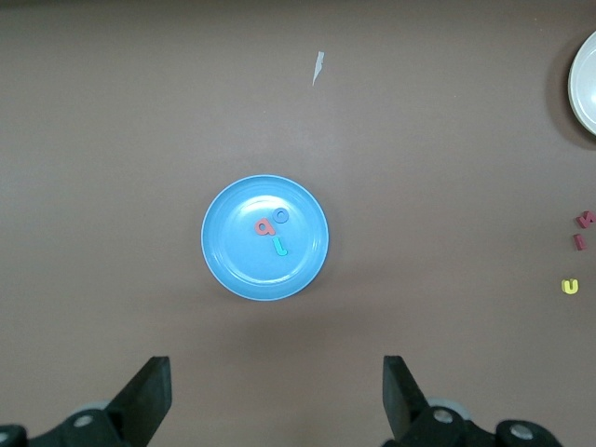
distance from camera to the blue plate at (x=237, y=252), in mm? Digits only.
577
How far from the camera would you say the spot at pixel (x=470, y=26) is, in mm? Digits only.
577
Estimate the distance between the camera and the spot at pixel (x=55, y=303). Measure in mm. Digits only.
577
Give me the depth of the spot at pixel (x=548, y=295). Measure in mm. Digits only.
617
